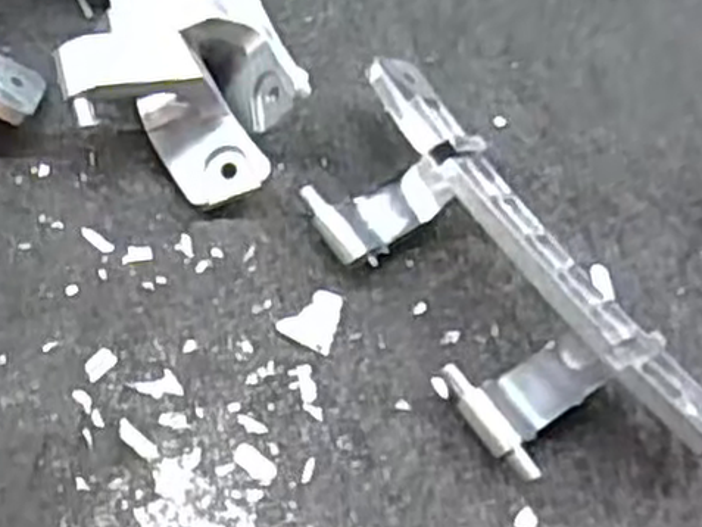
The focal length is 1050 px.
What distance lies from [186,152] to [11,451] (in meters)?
0.114

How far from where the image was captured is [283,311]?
1.108 ft

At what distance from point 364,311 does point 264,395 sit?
4.4cm

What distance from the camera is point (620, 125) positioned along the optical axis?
400mm

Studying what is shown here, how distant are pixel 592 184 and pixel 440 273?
0.069m

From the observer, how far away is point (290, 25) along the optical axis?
0.389 meters

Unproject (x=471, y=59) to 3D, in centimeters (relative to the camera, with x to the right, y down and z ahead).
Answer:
(4.3, -7.6, 40.0)

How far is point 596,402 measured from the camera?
34.8cm

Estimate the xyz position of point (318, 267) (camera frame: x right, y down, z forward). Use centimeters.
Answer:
(-1.1, 0.1, 34.8)

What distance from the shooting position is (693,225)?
38.7 cm

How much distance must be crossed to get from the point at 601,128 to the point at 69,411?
0.708 ft

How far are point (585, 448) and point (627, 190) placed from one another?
0.321 ft

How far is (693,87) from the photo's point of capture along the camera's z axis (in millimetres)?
417

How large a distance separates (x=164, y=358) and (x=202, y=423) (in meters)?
0.023

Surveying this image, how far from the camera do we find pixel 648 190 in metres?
0.390

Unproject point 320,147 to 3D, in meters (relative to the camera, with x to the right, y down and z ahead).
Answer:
(-0.011, -0.040, 0.368)

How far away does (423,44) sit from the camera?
40.0 cm

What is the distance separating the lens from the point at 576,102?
0.400 metres
